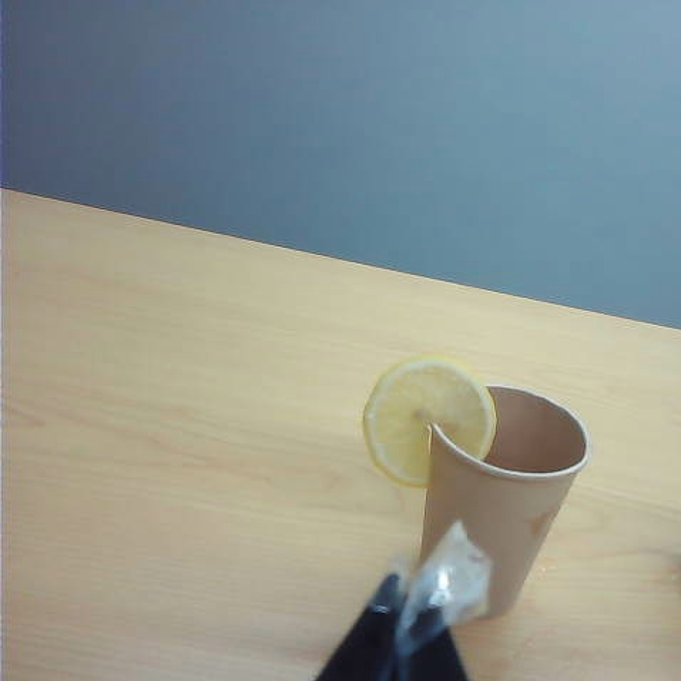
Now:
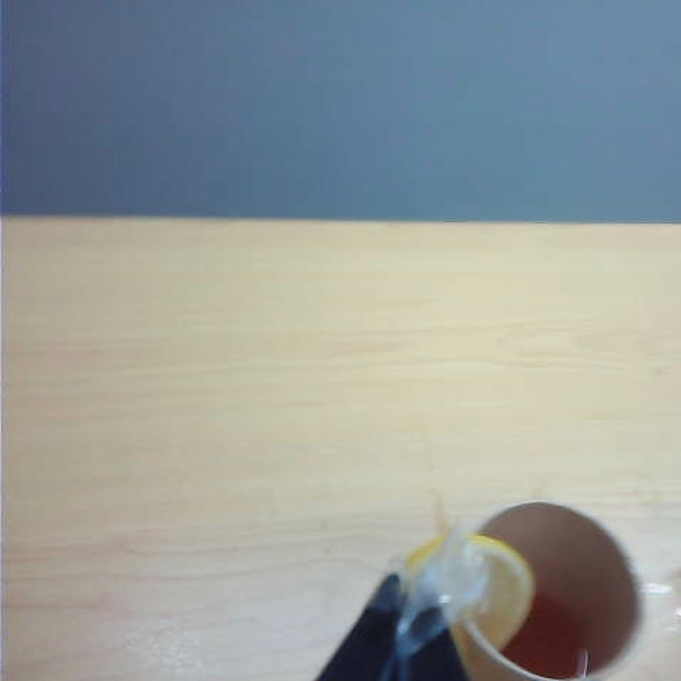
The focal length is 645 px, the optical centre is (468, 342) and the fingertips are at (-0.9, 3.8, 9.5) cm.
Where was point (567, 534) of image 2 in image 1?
[541, 418]
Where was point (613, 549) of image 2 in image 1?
[571, 419]
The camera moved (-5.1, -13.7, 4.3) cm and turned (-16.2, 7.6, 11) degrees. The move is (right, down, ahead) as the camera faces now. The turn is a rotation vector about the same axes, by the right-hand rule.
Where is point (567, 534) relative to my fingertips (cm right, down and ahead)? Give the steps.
Match in image 1: (541, 418)
Lens distortion: small
Without the rotation = (541, 418) rotated by (16.2, -7.6, -11) degrees = (451, 228)
Parallax in y = 228 - 534 = -306 px
Pixels from centre = 228 - 342 = -114 px
Depth = (focal length * move down - pixels from centre * move ahead) / parallax = (645 * (-13.7) - (-114) * 4.3) / (-306) = (-8836.5 - (-490.2)) / (-306) = -8346.3 / (-306) = 27.3 cm
Right of the camera = (x - centre x) * depth / focal length = (567 - 468) * 27.3 / 645 = 4.2 cm
Down from the camera = (y - centre y) * depth / focal length = (534 - 342) * 27.3 / 645 = 8.1 cm
From the fingertips = (right, down, depth) - fingertips = (4.2, 8.1, 27.3) - (-0.9, 3.8, 9.5) = (5.1, 4.3, 17.8) cm
If I closed now, would that point be between the fingertips? no
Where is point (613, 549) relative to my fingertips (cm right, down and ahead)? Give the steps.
Match in image 1: (571, 419)
Lens distortion: small
Without the rotation = (571, 419) rotated by (16.2, -7.6, -11) degrees = (480, 223)
Parallax in y = 223 - 549 = -326 px
Pixels from centre = 223 - 342 = -119 px
Depth = (focal length * move down - pixels from centre * move ahead) / parallax = (645 * (-13.7) - (-119) * 4.3) / (-326) = (-8836.5 - (-511.7)) / (-326) = -8324.8 / (-326) = 25.5 cm
Right of the camera = (x - centre x) * depth / focal length = (613 - 468) * 25.5 / 645 = 5.7 cm
Down from the camera = (y - centre y) * depth / focal length = (549 - 342) * 25.5 / 645 = 8.2 cm
From the fingertips = (right, down, depth) - fingertips = (5.7, 8.2, 25.5) - (-0.9, 3.8, 9.5) = (6.6, 4.4, 16.0) cm
If I closed now, would that point be between the fingertips? no
